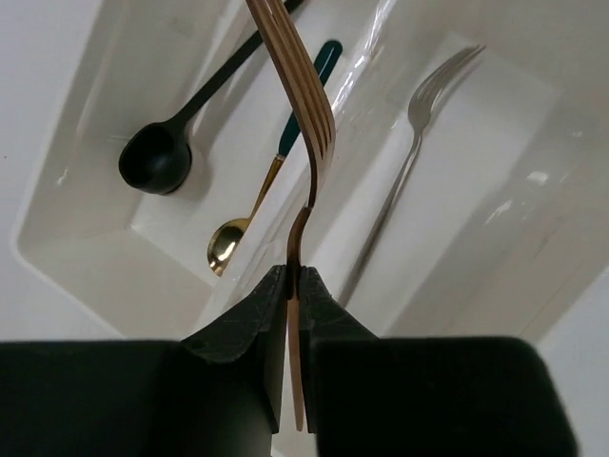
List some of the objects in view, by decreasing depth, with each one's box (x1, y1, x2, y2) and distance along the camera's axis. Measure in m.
1. gold spoon: [207, 40, 343, 276]; 0.276 m
2. black ladle: [119, 0, 304, 194]; 0.250 m
3. white plastic tray: [17, 0, 609, 341]; 0.241 m
4. silver fork: [339, 46, 485, 306]; 0.240 m

